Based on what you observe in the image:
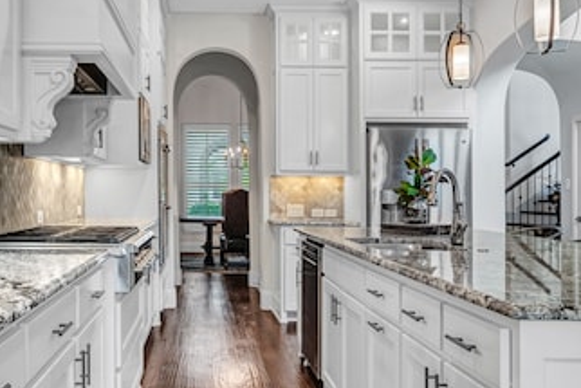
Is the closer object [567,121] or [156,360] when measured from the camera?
[156,360]

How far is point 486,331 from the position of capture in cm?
159

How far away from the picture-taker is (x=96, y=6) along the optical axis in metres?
2.45

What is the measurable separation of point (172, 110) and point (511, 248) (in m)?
4.50

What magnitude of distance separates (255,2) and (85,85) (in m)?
3.24

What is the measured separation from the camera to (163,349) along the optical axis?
4.58 meters

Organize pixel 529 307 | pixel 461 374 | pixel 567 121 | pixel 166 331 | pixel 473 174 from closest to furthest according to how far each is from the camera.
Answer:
1. pixel 529 307
2. pixel 461 374
3. pixel 166 331
4. pixel 473 174
5. pixel 567 121

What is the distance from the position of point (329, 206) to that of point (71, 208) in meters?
2.82

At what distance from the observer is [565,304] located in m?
1.50

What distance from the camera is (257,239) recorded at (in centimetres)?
727

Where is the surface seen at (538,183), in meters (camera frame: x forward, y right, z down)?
(10.68, 3.81, -0.16)

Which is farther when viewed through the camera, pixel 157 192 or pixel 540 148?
pixel 540 148

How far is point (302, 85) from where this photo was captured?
6081 mm

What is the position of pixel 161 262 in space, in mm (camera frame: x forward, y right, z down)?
(5661, -1180, 624)

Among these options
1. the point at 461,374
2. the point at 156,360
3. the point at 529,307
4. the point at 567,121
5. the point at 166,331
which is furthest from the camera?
the point at 567,121

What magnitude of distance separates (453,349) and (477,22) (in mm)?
4829

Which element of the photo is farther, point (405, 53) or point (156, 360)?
point (405, 53)

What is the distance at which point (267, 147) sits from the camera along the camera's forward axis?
6.26 metres

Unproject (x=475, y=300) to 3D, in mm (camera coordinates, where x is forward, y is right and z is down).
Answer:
(1621, 437, 258)

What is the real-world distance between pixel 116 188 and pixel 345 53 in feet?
8.40

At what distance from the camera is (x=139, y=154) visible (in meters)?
4.47

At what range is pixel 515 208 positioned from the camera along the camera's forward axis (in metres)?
10.8

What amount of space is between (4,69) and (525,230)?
353 inches
